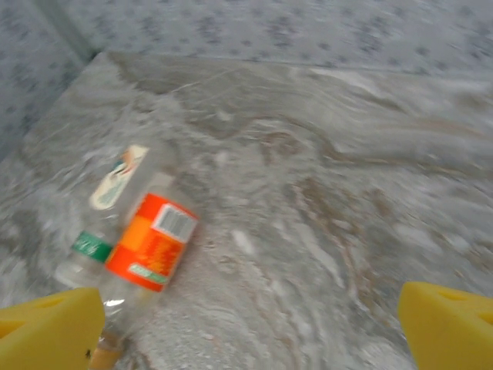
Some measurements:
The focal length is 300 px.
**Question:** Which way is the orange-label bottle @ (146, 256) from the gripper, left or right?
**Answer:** Going by the photo, left.

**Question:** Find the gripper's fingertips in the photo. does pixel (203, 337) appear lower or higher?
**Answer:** Pixel (203, 337) is lower in the photo.

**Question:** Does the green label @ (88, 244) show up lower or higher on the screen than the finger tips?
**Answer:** The green label @ (88, 244) is higher in the camera image.

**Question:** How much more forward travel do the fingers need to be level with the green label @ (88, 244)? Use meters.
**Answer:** 0.166 m forward.

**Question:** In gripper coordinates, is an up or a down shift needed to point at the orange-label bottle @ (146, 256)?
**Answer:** Shift down.

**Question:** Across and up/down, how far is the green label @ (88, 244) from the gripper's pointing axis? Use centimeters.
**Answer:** Move the gripper 15.3 cm left and 10.2 cm down.

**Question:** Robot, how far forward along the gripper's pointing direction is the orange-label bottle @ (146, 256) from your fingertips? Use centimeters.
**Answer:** About 13.6 cm.

